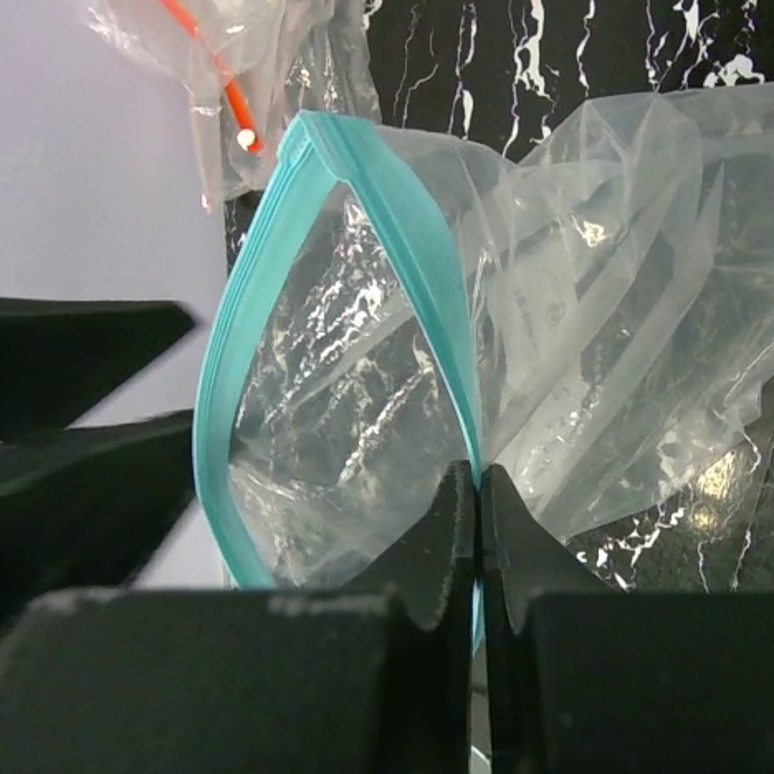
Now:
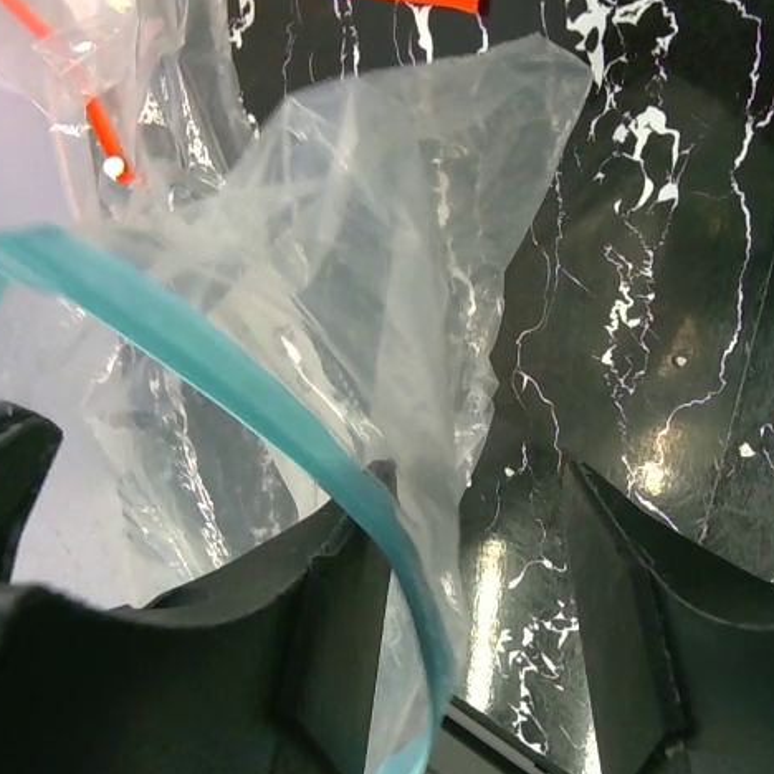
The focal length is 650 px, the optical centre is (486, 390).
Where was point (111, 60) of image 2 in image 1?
[253, 44]
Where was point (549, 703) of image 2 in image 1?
hidden
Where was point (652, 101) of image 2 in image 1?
[740, 50]
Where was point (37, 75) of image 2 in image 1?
[184, 62]
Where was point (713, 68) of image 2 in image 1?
out of view
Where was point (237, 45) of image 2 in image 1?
[366, 27]
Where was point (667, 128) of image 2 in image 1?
[753, 73]
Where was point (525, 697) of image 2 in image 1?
hidden
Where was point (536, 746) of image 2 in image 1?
hidden
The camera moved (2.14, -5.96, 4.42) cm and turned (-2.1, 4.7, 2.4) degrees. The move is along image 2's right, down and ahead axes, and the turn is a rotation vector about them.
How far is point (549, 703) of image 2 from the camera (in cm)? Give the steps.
In image 1: hidden, so can't triangulate
Depth ≈ 40.6 cm
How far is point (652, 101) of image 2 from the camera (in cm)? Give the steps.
In image 1: (740, 50)
Lens distortion: small
Corrected for the turn = (740, 50) rotated by (2.1, -4.7, -2.4) degrees = (670, 20)
Parallax in y = 20 - 101 = -81 px
Pixels from centre = 20 - 390 = -370 px
Depth = (focal length * move down - pixels from centre * move ahead) / parallax = (650 * (-5.96) - (-370) * 4.42) / (-81) = (-3874 - (-1635.4)) / (-81) = -2238.6 / (-81) = 27.6 cm
